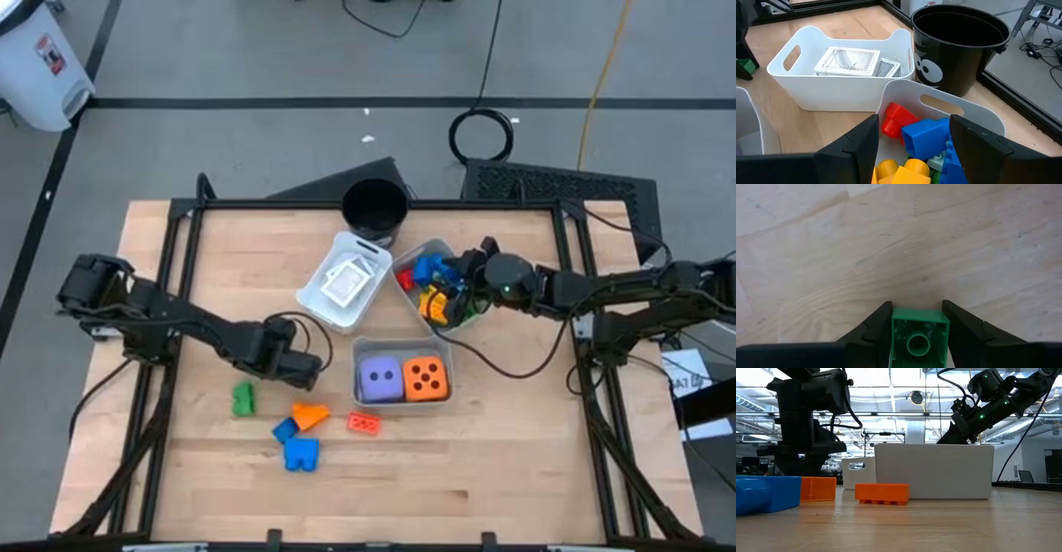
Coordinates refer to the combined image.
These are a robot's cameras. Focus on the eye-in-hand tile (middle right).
Prompt: Camera distance of the green block at column 918, row 340 (centimetres)? No need to be exact.
Response: Roughly 10 centimetres.

Prompt: What's the depth to the desk at column 838, row 260 (centimetres)? No need to be exact.
Response: Roughly 11 centimetres.

Prompt: How much distance separates the camera from the surface at column 957, row 282 (centimetres)? No need to be exact.
Response: Roughly 11 centimetres.

Prompt: How far back from the lens is the surface at column 962, row 236 (centimetres)? No need to be exact.
Response: Roughly 10 centimetres.

Prompt: Does the camera see the surface at column 958, row 310 at a greater distance than the surface at column 834, row 316?
Response: No.

